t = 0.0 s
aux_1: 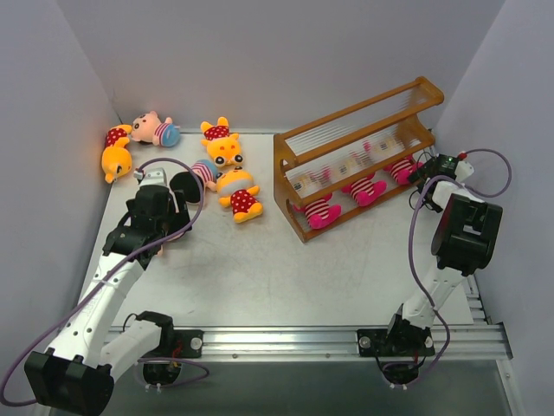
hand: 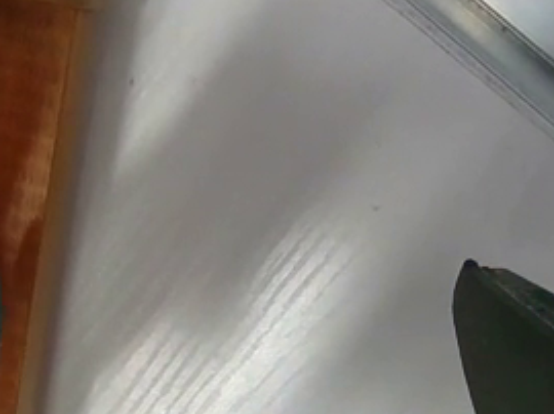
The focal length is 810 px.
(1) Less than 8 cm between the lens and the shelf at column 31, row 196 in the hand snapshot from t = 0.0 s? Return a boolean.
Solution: false
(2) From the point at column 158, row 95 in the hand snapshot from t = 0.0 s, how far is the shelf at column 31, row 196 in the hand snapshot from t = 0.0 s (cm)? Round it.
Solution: Roughly 4 cm.
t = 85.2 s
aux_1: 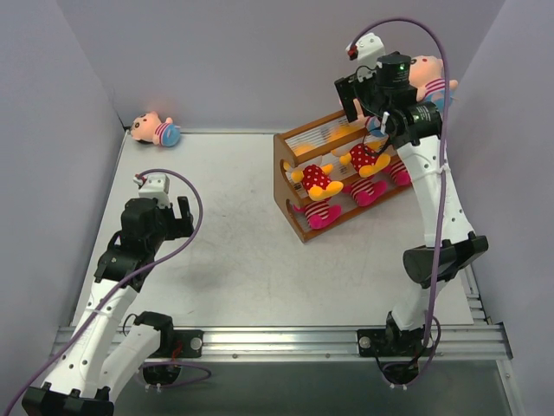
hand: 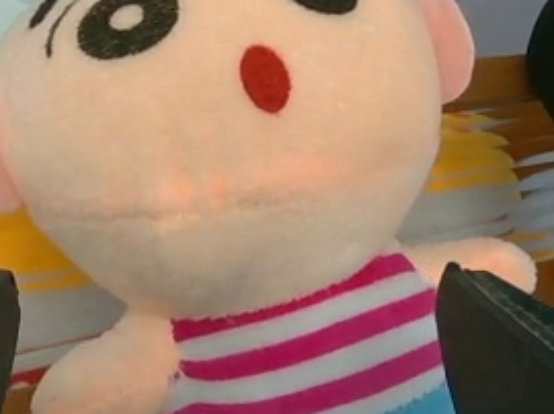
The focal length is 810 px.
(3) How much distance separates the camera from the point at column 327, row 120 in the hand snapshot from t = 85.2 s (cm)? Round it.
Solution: It's roughly 17 cm from the lens.
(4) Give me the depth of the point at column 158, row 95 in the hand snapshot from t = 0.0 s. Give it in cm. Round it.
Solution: Close to 17 cm.
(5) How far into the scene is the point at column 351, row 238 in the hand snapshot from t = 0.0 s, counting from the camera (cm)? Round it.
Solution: 17 cm or so.
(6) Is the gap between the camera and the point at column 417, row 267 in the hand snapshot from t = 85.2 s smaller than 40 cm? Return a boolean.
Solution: true
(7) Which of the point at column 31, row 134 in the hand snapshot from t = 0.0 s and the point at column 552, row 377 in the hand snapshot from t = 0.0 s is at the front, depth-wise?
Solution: It looks like the point at column 552, row 377 in the hand snapshot from t = 0.0 s is nearer.
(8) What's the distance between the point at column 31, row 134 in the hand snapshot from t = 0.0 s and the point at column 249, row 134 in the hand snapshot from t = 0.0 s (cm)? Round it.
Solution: About 4 cm apart.
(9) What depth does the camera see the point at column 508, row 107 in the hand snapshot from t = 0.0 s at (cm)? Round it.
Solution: Close to 16 cm.
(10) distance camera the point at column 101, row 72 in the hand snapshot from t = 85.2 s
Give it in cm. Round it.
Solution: It's 17 cm away.
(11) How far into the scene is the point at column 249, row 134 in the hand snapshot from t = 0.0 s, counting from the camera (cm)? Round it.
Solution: Approximately 17 cm.
